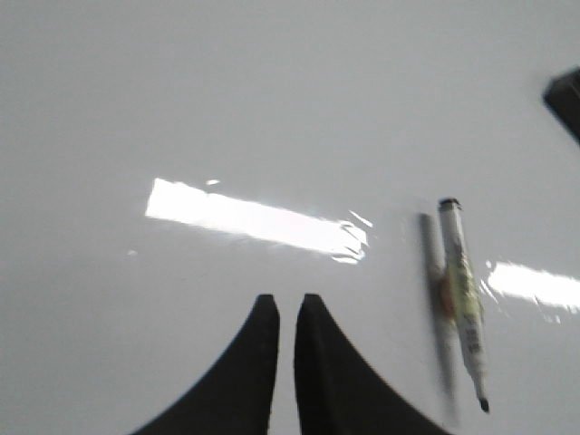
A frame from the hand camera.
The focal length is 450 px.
For the next grasp on the marker, shift left or shift right? Answer: right
What's the approach-axis offset to the marker from the fingertips? (Unit: centimetres) Just the number. Answer: 14.4
